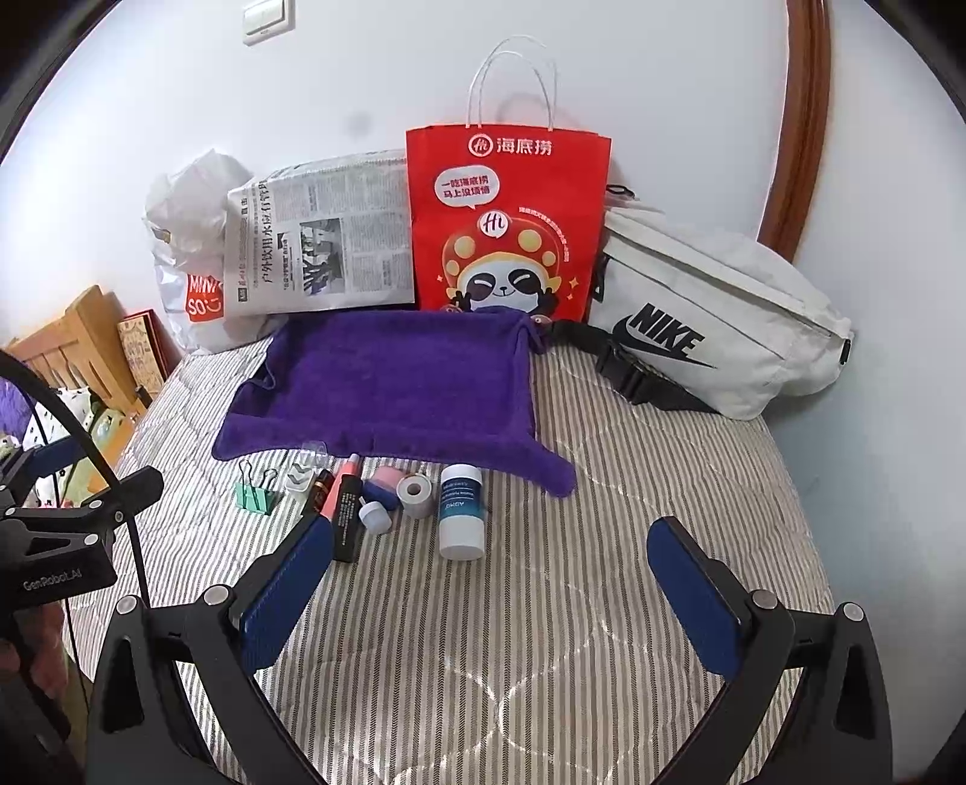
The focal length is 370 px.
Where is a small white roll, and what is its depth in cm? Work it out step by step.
Location: (414, 489)
Edges: (413, 474), (417, 518)
Apparent span = √((417 - 413)² + (518 - 474)²) = 44 px
Actual span ≈ 3.7 cm
Depth = focal length × actual span / apparent span = 370 × 3.7 / 44 = 31.1 cm
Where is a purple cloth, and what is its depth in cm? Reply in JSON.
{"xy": [424, 385], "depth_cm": 42.2}
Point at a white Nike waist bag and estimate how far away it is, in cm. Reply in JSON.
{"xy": [712, 309], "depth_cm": 34.2}
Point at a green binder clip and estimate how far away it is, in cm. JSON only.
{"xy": [253, 497], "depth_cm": 29.8}
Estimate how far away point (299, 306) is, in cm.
43.4
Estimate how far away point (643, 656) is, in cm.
22.3
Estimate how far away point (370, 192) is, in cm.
37.5
